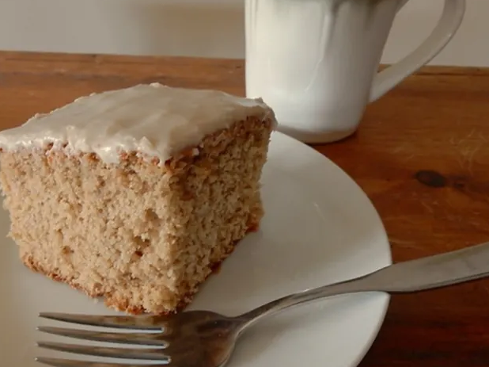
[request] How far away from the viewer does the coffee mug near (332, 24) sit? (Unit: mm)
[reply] About 369 millimetres
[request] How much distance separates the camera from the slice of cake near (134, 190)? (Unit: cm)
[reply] About 29.5 centimetres
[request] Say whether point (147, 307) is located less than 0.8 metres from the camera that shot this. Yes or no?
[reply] Yes
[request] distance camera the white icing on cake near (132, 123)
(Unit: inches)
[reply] About 11.8 inches
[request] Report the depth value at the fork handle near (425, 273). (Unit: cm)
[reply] About 29.2 centimetres
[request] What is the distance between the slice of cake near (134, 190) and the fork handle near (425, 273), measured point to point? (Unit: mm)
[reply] About 106 millimetres
